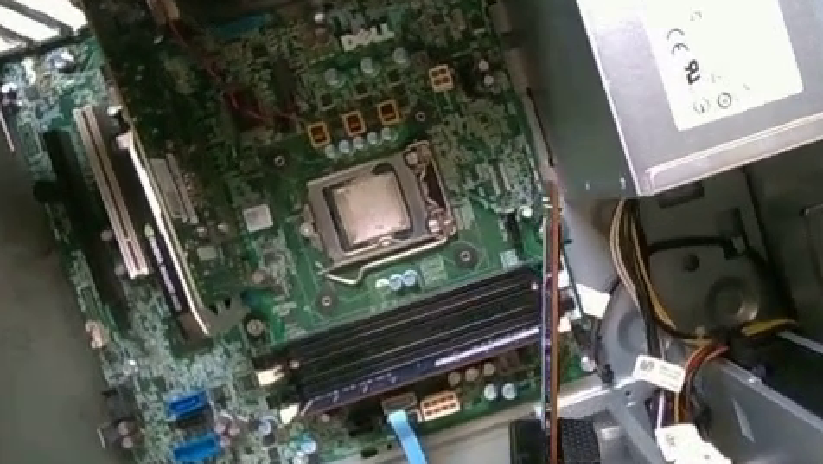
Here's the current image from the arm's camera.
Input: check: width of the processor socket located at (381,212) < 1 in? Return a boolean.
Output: false
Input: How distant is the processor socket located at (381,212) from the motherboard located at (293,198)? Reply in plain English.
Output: Straight-line distance, the motherboard located at (293,198) to the processor socket located at (381,212): 1.8 in.
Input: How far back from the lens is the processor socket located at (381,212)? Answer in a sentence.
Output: The z-distance from the camera to the processor socket located at (381,212) is 13.7 in.
